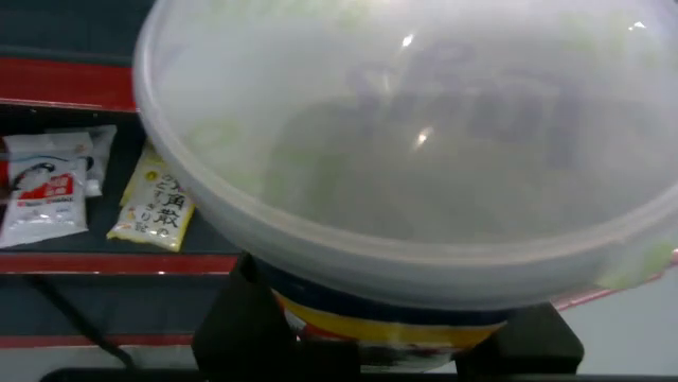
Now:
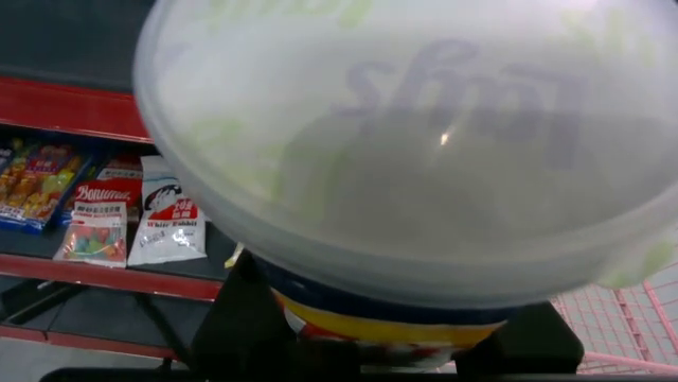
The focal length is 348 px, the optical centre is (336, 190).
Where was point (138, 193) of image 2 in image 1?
[4, 174]
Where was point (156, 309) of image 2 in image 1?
[63, 297]
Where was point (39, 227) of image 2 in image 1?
out of view
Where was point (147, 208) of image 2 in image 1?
[15, 188]
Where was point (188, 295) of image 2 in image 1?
[73, 270]
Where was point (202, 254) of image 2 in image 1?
[83, 228]
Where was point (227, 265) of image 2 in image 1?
[108, 237]
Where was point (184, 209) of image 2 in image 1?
[59, 186]
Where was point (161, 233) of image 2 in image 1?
[34, 212]
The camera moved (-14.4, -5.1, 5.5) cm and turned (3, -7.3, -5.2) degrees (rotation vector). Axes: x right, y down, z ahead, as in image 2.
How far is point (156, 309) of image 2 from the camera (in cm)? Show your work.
In image 1: (63, 297)
Lens distortion: small
With the camera's turn undone = (63, 297) rotated by (-3, 7.3, 5.2) degrees = (117, 285)
Shift in x = 117 - 156 = -39 px
Pixels from centre = 117 - 336 = -219 px
Depth = (focal length · move right - pixels from centre · move ahead) / shift = (348 · (-14.4) - (-219) · 5.5) / (-39) = (-5011.2 - (-1204.5)) / (-39) = -3806.7 / (-39) = 97.6 cm
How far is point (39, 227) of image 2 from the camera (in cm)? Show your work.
In image 1: out of view, so can't triangulate
Depth by eye ≈ 63.7 cm
